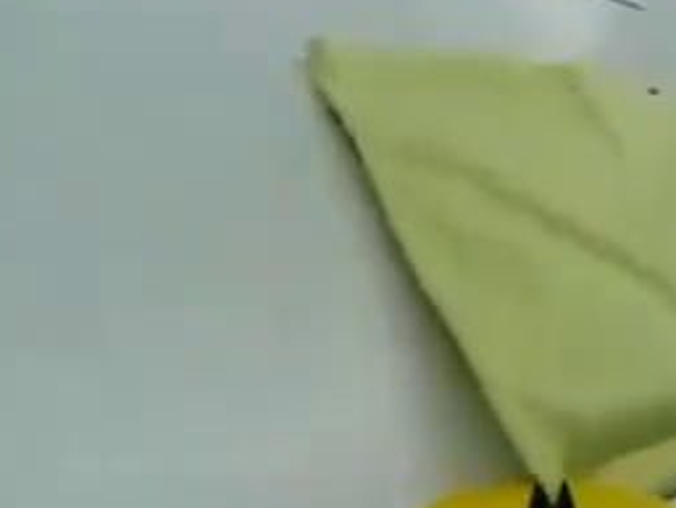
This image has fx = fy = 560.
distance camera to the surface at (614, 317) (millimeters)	157
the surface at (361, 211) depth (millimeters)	178
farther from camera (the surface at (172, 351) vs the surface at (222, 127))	surface at (222, 127)
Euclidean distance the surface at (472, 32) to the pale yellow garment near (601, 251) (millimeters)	184
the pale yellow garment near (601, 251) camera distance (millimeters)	178
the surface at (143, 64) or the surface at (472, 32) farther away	surface at (472, 32)
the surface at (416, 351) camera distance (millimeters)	147
